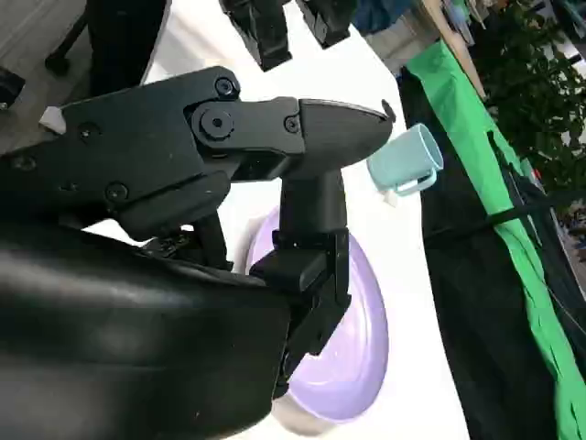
Let me know whether the point at (262, 94) is farther from the camera than 80 centimetres. Write 1 for yes and 0 for no.
Answer:
0
